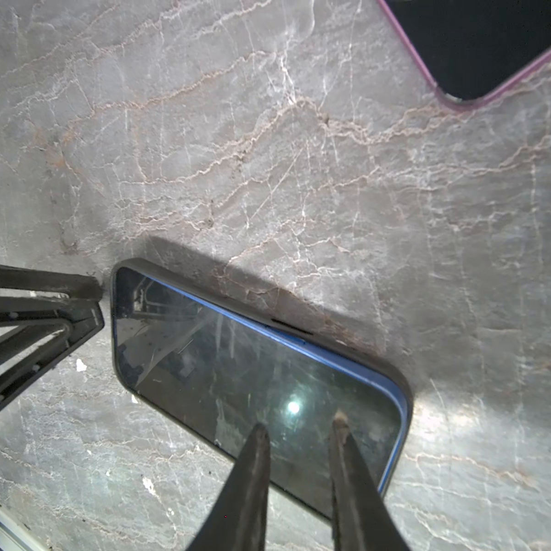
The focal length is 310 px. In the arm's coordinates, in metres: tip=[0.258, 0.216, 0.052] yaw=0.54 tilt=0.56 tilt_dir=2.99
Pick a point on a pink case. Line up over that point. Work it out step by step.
Pink case: pixel (462, 106)
Going straight down, the gripper lands at: (328, 392)
Offset right in the picture ≈ 0.041 m
Offset up in the picture ≈ 0.096 m
Picture right, in the arm's axes = (cos(yaw), sin(yaw)) = (cos(0.54), sin(0.54)) = (0.858, 0.514)
Picture up, in the arm's axes = (-sin(yaw), cos(yaw)) = (-0.514, 0.858)
Move = offset right × picture right + offset up × picture up = 0.041 × (0.858, 0.514) + 0.096 × (-0.514, 0.858) = (-0.014, 0.103) m
New position = tip + move = (0.258, 0.216) + (-0.014, 0.103) = (0.244, 0.319) m
Distance to move = √((-0.014)² + 0.103²) = 0.104 m
Lined up already (within 0.02 m)? 0.104 ≥ 0.02, so no
